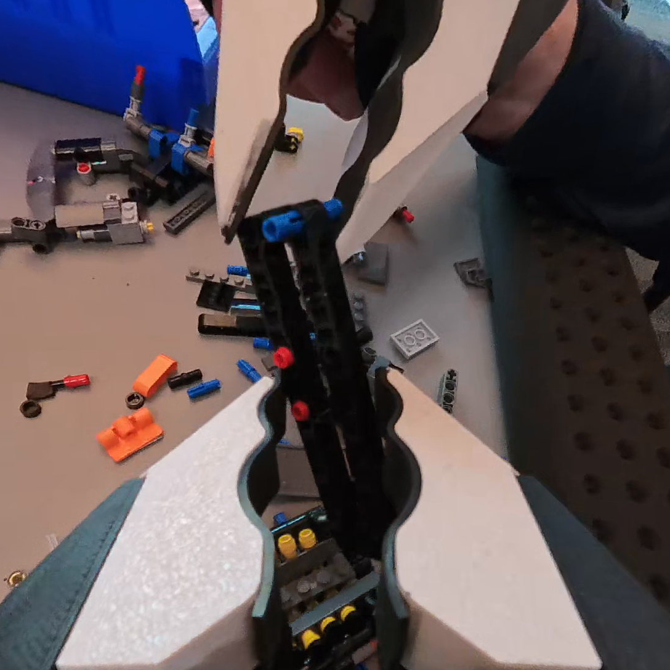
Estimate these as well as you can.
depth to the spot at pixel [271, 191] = 13.3 in
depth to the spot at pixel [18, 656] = 2.2 in
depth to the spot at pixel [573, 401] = 9.9 in
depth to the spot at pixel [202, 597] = 2.5 in
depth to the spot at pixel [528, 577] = 2.7 in
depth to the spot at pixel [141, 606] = 2.5 in
